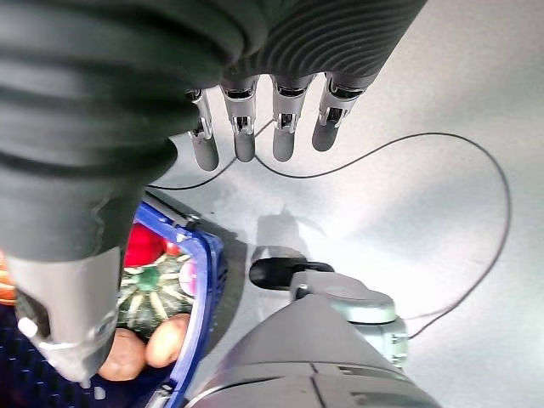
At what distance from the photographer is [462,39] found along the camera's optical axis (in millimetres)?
622

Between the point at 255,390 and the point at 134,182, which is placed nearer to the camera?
the point at 134,182

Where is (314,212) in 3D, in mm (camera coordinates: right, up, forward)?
(127, 6, 606)

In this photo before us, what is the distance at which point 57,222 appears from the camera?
0.046 m

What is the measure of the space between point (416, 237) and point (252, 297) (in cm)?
37.8

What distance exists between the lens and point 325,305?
22.3 centimetres

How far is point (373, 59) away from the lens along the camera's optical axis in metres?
0.087

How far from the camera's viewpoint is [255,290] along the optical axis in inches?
23.52

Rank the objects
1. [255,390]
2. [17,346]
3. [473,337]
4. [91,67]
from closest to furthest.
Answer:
[91,67]
[255,390]
[17,346]
[473,337]

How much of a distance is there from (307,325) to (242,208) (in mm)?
470

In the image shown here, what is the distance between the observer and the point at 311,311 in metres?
0.199

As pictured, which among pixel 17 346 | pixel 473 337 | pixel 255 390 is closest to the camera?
pixel 255 390

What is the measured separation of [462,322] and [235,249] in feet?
1.621

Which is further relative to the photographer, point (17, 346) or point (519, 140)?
point (519, 140)

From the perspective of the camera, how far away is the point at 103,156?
1.71 inches

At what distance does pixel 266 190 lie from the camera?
62.5cm

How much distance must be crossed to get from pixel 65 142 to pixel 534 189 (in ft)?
2.623

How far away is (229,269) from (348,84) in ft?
1.773

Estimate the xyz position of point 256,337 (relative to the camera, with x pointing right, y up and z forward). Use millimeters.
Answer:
(-1, -70, 155)

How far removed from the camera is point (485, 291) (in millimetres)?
541

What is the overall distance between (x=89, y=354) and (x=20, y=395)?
390 millimetres

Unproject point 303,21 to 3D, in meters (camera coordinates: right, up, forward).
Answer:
(0.011, 0.047, 0.065)

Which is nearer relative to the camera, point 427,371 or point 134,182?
point 134,182
